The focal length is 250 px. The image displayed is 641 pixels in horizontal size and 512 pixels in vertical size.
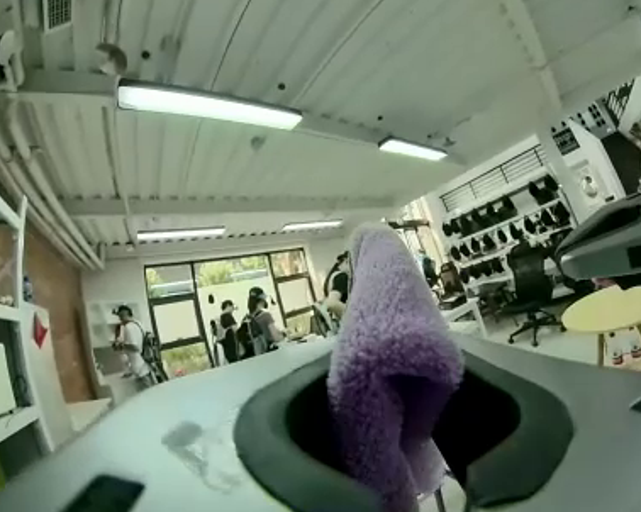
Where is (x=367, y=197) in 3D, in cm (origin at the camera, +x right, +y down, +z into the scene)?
(92.8, -118.7, 506.3)

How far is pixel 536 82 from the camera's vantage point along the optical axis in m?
1.95

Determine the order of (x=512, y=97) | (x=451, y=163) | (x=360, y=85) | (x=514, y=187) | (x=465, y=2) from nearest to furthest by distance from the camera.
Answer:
1. (x=465, y=2)
2. (x=360, y=85)
3. (x=512, y=97)
4. (x=514, y=187)
5. (x=451, y=163)

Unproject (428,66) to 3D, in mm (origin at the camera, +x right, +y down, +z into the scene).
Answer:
(921, -1739, 1792)

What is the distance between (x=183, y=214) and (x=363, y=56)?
2.96 meters

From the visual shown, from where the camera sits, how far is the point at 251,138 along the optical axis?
2.50 metres

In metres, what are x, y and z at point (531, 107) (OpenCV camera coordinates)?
(3.092, -2.168, 2.533)

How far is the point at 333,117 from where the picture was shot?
2406mm

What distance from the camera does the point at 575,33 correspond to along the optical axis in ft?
3.54

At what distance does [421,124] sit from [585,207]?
2.65 meters

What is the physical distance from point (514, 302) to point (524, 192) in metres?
1.70

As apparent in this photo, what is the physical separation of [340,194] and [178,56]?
3.46 m

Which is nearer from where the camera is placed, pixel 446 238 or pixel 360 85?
pixel 360 85

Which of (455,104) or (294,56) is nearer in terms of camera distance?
(294,56)

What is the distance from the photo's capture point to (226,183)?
3340mm

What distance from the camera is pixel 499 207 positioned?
3.25 meters

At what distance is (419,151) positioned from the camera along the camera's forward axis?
278.7 centimetres

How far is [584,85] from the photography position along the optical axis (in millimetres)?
1914

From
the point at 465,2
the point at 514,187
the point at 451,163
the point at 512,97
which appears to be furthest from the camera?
the point at 451,163

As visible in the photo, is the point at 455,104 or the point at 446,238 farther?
the point at 446,238

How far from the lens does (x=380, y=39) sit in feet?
4.87

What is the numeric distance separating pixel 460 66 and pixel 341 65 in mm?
1228

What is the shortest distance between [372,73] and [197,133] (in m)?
1.72
